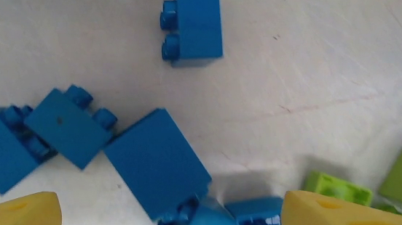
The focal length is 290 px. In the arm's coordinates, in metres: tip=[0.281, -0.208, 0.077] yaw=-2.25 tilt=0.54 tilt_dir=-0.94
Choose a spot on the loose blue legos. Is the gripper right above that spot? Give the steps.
Loose blue legos: at (159, 164)
Spot straight below the gripper: (159, 186)
Error right in the image ≈ -0.001 m
Error up in the image ≈ 0.009 m
Image right, in the arm's axes = (cos(yaw), sin(yaw)) = (cos(-2.25), sin(-2.25)) = (-0.628, -0.778)
Image up, in the arm's axes = (-sin(yaw), cos(yaw)) = (0.778, -0.628)
Move = error right * image right + error up * image up = -0.001 * (-0.628, -0.778) + 0.009 * (0.778, -0.628) = (0.008, -0.005) m
Goal = tip + move = (0.281, -0.208) + (0.008, -0.005) = (0.289, -0.213) m
Distance to move = sqrt(0.008^2 + (-0.005)^2) = 0.009 m
Lined up (within 0.02 m)? 0.009 < 0.02, so yes
